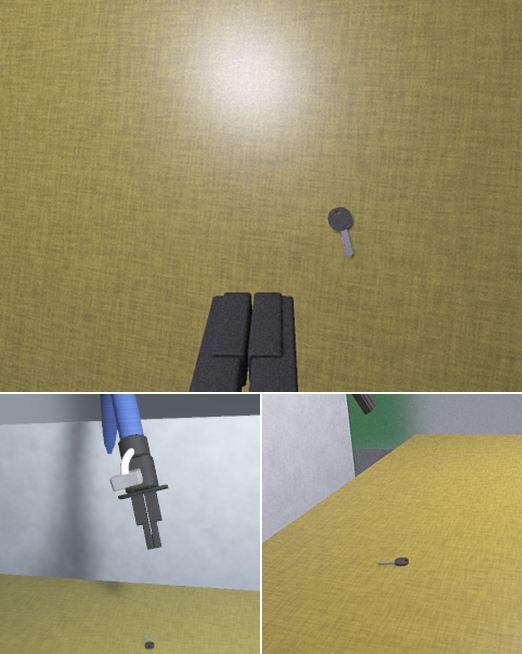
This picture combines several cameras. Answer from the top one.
what's the real distance point (372,375) to point (144,96)
Give it in m. Return JSON.

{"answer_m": 0.332}

distance from camera to the key at (342,225) (m)? Return JSON.

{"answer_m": 0.329}

Is point (11,341) or point (242,160) the nearer one? Return JSON.

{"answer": "point (242,160)"}

Tell me the distance from the viewpoint to point (296,152). Give it in m. Return JSON.

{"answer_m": 0.346}

